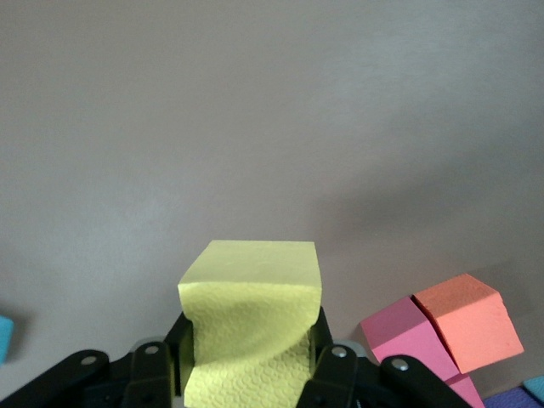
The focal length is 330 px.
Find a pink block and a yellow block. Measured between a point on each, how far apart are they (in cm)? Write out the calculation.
Pink block: at (399, 329), depth: about 30.8 cm
Yellow block: at (250, 293), depth: about 13.9 cm
Gap across the image: about 15.0 cm
Depth gap = 30.8 - 13.9 = 16.9 cm
Distance = sqrt(gap across the image^2 + depth gap^2) = sqrt(15.0^2 + 16.9^2) = 22.6 cm
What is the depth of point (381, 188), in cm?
34.4
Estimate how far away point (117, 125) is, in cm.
35.2
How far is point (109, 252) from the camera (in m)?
0.369
